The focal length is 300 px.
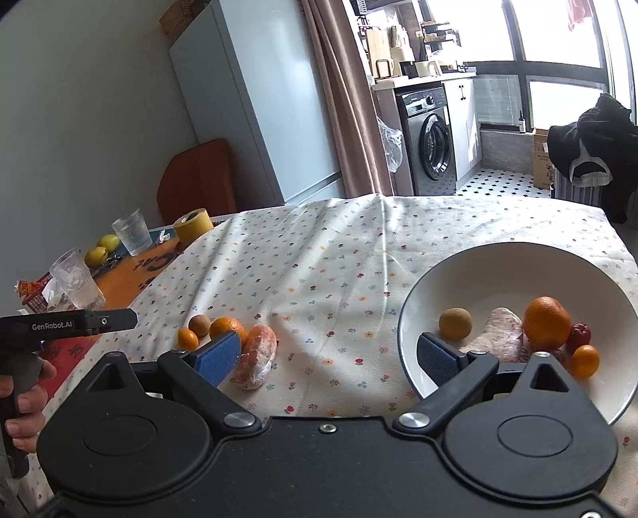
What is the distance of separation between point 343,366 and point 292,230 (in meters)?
0.293

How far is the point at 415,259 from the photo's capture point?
33.8cm

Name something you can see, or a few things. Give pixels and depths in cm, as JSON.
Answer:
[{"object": "wrapped pink fruit", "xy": [501, 333], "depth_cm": 19.3}, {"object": "white bowl", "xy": [514, 267], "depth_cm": 24.2}, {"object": "brown kiwi", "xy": [455, 324], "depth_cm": 21.3}, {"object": "wrapped peeled citrus", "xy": [257, 355], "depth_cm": 24.5}]

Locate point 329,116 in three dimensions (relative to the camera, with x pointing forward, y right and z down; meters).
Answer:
(1.113, 0.010, -0.601)

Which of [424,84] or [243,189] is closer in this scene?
[243,189]

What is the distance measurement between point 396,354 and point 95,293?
1.761 ft

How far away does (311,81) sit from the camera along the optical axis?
101.8cm

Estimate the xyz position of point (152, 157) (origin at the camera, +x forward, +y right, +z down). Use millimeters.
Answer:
(1127, -800, -480)

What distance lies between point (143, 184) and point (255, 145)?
0.598m

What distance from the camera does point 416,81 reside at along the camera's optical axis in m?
1.418

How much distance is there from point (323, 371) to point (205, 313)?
192mm

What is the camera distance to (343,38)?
3.217 feet

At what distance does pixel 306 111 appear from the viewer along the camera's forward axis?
104.0 cm

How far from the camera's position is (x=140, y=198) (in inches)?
44.76

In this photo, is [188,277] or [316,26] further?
[316,26]

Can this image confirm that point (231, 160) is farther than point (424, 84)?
No

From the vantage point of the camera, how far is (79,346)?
0.361m

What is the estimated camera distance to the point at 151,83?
1.004 metres
